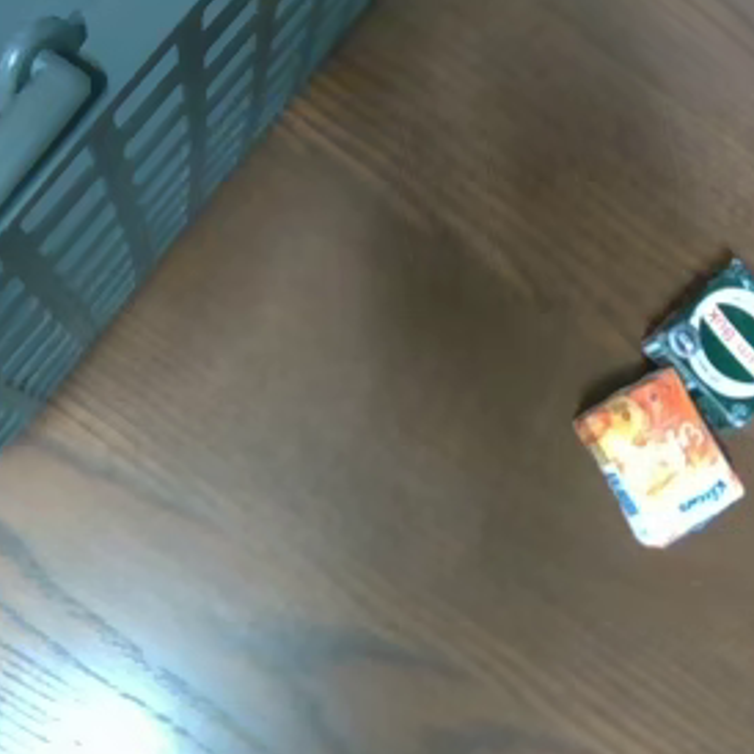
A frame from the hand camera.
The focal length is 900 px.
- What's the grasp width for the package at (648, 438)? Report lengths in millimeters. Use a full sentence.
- A gripper closing on the package at (648, 438) needs an opening of about 54 mm.
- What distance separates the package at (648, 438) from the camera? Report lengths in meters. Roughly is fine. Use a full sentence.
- From the viewpoint of this photo, the package at (648, 438) is 0.43 m away.
